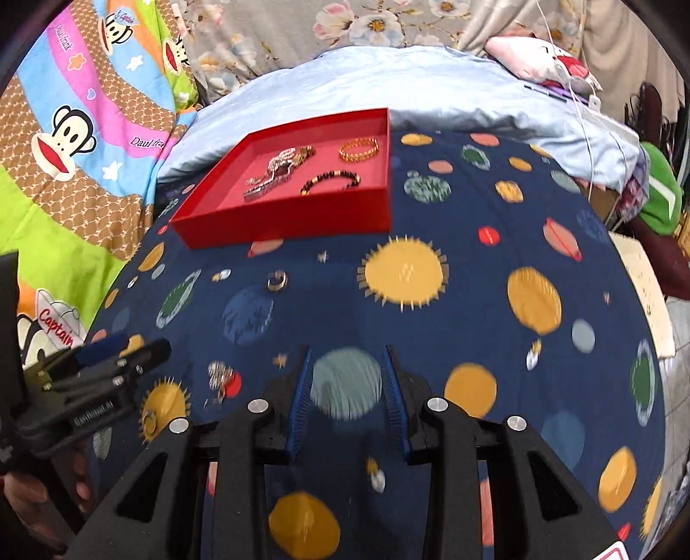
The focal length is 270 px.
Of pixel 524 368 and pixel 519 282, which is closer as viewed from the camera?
pixel 524 368

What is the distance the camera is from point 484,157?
0.294 meters

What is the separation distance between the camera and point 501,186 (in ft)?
0.825

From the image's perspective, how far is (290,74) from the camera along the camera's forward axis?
77.5 cm

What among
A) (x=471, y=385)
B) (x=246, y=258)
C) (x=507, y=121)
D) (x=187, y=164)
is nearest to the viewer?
(x=471, y=385)

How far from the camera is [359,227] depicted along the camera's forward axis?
23.0cm

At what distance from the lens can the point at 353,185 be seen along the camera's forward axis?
0.284 m

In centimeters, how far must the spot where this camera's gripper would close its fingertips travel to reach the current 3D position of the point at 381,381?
4.3

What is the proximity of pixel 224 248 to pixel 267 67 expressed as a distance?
112.6 centimetres

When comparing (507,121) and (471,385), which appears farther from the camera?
(507,121)

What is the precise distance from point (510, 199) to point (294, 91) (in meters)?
0.639

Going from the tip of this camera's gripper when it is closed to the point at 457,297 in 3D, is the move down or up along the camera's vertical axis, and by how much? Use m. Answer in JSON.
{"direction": "up", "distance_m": 0.031}

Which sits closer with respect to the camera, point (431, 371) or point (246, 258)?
point (431, 371)

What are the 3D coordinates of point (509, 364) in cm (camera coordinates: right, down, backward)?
(10.7, 4.9, -14.7)

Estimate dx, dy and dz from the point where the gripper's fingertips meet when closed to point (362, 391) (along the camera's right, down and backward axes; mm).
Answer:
(9, 27, -31)

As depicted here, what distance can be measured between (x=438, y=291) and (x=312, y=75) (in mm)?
953

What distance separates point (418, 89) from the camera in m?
0.428

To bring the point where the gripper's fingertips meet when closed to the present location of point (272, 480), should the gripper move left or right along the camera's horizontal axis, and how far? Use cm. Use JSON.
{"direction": "left", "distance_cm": 4.8}

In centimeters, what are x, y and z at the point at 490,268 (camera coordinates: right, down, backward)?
(11.5, -1.8, -19.3)

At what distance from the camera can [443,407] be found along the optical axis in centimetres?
7.5

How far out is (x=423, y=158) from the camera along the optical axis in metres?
0.305

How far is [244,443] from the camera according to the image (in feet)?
0.198

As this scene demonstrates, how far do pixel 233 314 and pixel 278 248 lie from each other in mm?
77

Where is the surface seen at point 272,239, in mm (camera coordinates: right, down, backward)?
(-74, -51, -257)

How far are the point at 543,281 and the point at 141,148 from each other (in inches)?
32.61

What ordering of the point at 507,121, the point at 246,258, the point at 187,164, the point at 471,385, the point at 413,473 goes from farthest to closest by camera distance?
the point at 187,164
the point at 507,121
the point at 246,258
the point at 471,385
the point at 413,473

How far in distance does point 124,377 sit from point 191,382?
7.4cm
